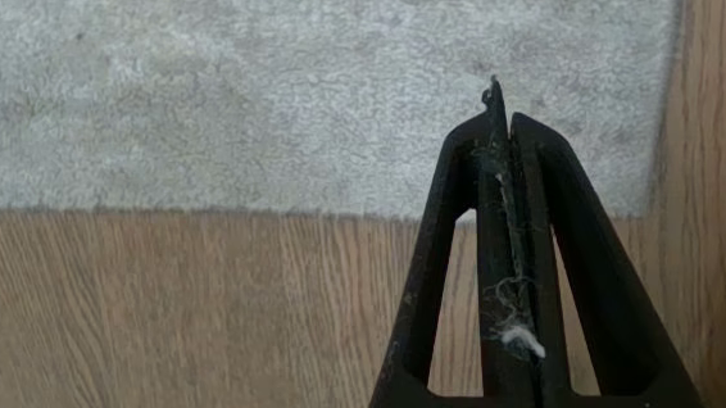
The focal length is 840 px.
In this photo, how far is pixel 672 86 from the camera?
46.5cm

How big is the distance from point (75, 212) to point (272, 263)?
0.129 meters

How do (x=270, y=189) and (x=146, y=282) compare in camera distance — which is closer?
(x=270, y=189)

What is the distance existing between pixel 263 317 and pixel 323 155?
13.2 centimetres

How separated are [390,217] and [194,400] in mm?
214

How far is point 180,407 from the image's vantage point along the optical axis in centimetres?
60.2

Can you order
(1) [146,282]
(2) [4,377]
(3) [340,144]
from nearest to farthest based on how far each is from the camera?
(3) [340,144]
(1) [146,282]
(2) [4,377]

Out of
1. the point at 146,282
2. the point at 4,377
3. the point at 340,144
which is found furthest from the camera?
the point at 4,377

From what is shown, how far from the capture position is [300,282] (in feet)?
1.790

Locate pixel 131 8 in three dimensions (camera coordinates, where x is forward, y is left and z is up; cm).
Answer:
(47.3, 12.9, 11.0)

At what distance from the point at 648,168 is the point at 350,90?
0.179 meters

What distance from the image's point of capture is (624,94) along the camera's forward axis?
453 millimetres

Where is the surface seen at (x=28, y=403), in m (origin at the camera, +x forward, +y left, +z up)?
(0.622, 0.241, -0.145)

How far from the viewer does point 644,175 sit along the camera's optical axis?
474 millimetres

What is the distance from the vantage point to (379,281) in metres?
0.538

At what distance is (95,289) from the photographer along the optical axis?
56.7 centimetres

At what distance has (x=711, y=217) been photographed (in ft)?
1.626

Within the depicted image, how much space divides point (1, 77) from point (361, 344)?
277 millimetres

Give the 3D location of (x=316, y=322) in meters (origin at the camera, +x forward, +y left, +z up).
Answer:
(0.557, 0.030, -0.079)

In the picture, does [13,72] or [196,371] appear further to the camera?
[196,371]

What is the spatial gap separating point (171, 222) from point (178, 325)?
0.255 ft

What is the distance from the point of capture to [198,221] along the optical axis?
53.4 cm

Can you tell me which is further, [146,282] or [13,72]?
[146,282]
